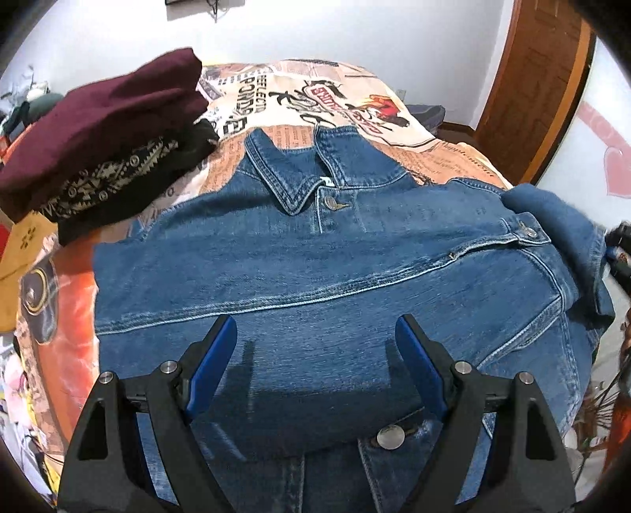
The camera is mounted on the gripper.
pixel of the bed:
x=355, y=98
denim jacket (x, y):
x=315, y=245
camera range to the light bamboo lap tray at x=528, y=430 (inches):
not in frame
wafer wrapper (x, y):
no wafer wrapper in this image
